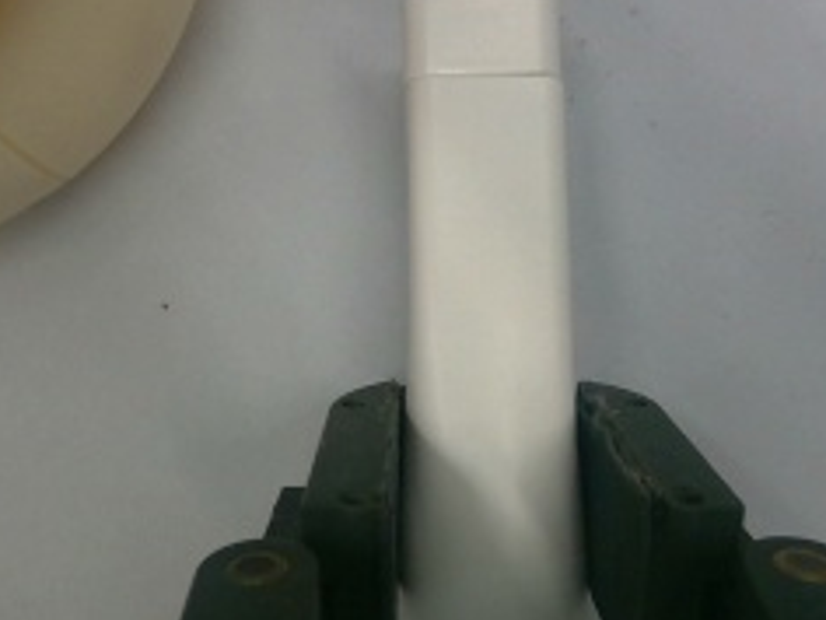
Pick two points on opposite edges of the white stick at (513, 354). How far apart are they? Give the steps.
True size: about 1.8 cm
Endpoints: (410, 359), (571, 352)
Size in the image = sqrt((571 - 410)^2 + (359 - 352)^2) = 161 px
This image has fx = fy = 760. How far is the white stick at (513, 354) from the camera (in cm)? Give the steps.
Depth = focal length * true size / size in the image = 760 * 1.8 / 161 = 8.5 cm
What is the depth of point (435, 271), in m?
0.081
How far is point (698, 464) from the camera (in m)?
0.075
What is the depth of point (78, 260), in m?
0.110
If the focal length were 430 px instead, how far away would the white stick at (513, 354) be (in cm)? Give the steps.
Depth = focal length * true size / size in the image = 430 * 1.8 / 161 = 4.8 cm
